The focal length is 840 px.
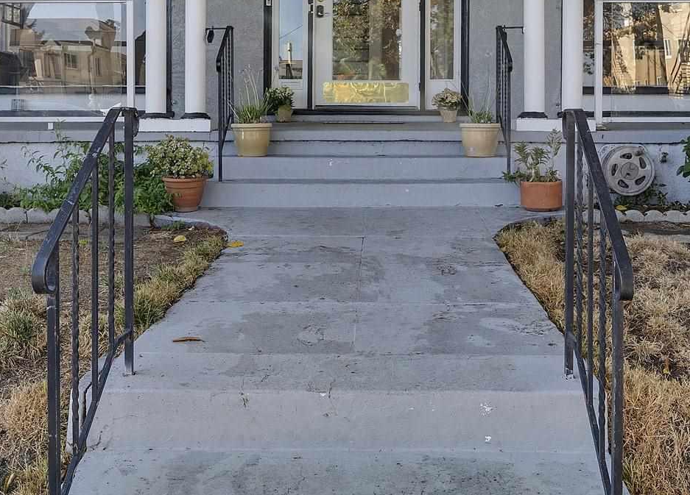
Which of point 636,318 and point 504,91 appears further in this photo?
point 504,91

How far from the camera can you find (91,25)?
6.91 meters

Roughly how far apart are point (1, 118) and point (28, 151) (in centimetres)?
68

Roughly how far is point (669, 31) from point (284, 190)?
3480mm

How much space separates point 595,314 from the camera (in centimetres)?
344

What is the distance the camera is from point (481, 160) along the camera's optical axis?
20.6 feet

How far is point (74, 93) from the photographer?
7.04 meters

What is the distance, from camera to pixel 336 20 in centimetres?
814

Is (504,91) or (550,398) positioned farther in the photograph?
(504,91)

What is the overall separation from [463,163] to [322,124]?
1858 mm

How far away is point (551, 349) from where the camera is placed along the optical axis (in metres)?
3.05

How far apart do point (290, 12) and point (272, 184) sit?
2.71 metres

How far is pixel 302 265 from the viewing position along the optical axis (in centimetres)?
439

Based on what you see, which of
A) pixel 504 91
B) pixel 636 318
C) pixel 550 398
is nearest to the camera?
pixel 550 398

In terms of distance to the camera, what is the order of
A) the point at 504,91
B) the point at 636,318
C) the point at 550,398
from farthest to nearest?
the point at 504,91 → the point at 636,318 → the point at 550,398

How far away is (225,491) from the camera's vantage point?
2.52 meters

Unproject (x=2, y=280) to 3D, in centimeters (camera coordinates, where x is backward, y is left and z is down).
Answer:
(-435, 166, 13)

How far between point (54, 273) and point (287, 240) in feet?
9.37

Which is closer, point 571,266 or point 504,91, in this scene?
point 571,266

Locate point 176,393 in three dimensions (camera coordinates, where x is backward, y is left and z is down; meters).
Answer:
(-2.82, 0.52, 0.44)

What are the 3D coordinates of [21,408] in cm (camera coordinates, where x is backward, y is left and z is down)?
(-302, 106, 51)

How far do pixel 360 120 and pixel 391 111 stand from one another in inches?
17.0

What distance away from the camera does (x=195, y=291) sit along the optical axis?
3.94 meters
